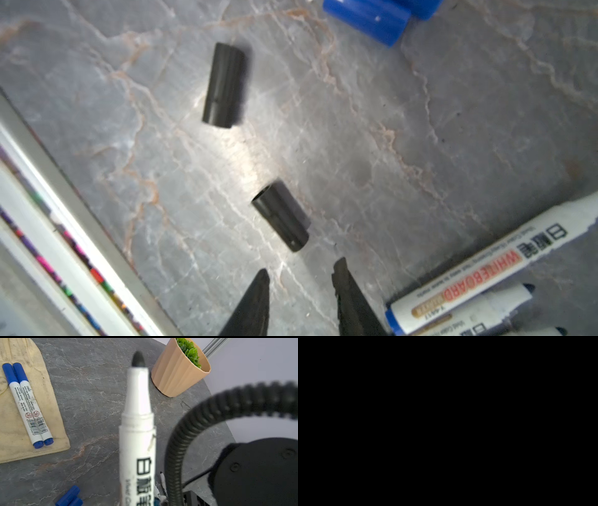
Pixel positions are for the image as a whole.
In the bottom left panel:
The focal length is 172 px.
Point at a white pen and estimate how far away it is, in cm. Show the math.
Pixel: (137, 445)
Endpoints: (119, 469), (155, 469)
Size in the image = 155 - 119 = 36 px
Real size ≈ 1.2 cm
Depth = focal length * real size / size in the image = 172 * 1.2 / 36 = 5.7 cm
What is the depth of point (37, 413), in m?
0.258
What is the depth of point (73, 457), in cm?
27.8
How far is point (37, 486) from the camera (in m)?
0.232
